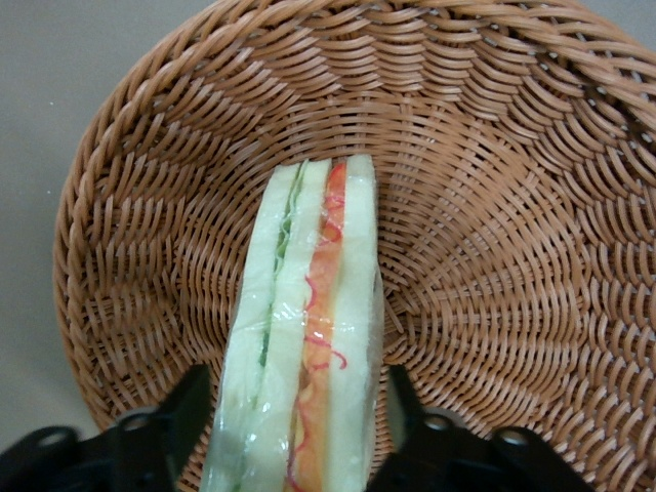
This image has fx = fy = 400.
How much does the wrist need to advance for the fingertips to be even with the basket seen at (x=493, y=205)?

30 mm

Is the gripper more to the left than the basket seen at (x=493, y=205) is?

yep

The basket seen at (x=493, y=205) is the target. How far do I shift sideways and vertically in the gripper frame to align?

right 87 mm, up 69 mm

